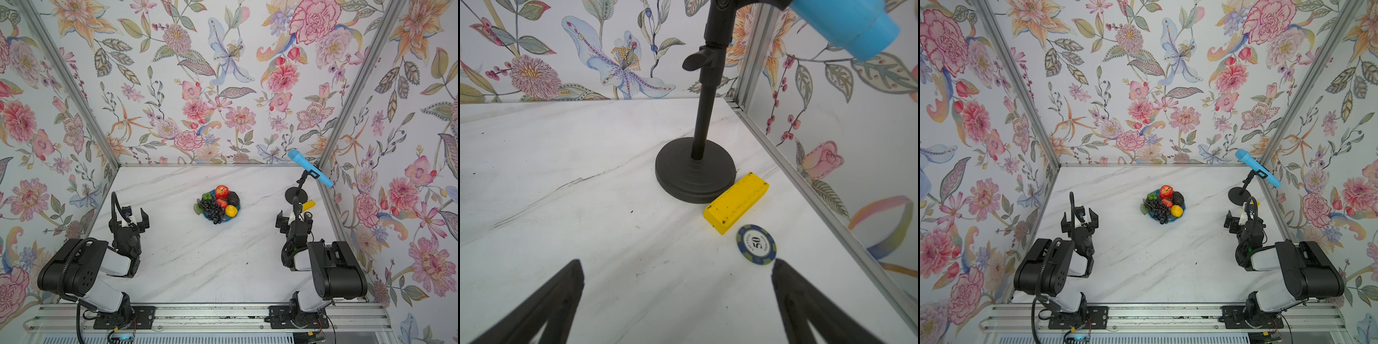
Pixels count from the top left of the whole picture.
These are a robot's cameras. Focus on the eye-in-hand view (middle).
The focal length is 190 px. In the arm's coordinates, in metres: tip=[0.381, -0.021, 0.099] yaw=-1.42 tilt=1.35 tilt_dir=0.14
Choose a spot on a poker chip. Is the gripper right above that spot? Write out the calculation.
Poker chip: at (756, 244)
Spot straight below the gripper: (670, 327)
Error right in the picture ≈ 0.088 m
Error up in the picture ≈ 0.067 m
Picture right, in the arm's axes = (cos(yaw), sin(yaw)) = (cos(-1.42), sin(-1.42)) = (0.150, -0.989)
Picture up, in the arm's axes = (-sin(yaw), cos(yaw)) = (0.989, 0.150)
Move = error right × picture right + error up × picture up = 0.088 × (0.150, -0.989) + 0.067 × (0.989, 0.150) = (0.079, -0.077) m
Target = tip + move = (0.381, -0.021) + (0.079, -0.077) = (0.460, -0.098) m
Length of the move = √(0.079² + (-0.077)²) = 0.110 m
Lined up (within 0.02 m)? 0.110 ≥ 0.02, so no
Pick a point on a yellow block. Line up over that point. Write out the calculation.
Yellow block: at (736, 202)
Spot straight below the gripper: (670, 327)
Error right in the picture ≈ 0.073 m
Error up in the picture ≈ 0.106 m
Picture right, in the arm's axes = (cos(yaw), sin(yaw)) = (cos(-1.42), sin(-1.42)) = (0.150, -0.989)
Picture up, in the arm's axes = (-sin(yaw), cos(yaw)) = (0.989, 0.150)
Move = error right × picture right + error up × picture up = 0.073 × (0.150, -0.989) + 0.106 × (0.989, 0.150) = (0.116, -0.056) m
Target = tip + move = (0.381, -0.021) + (0.116, -0.056) = (0.497, -0.077) m
Length of the move = √(0.116² + (-0.056)²) = 0.129 m
Lined up to begin with (within 0.02 m)? 0.129 ≥ 0.02, so no
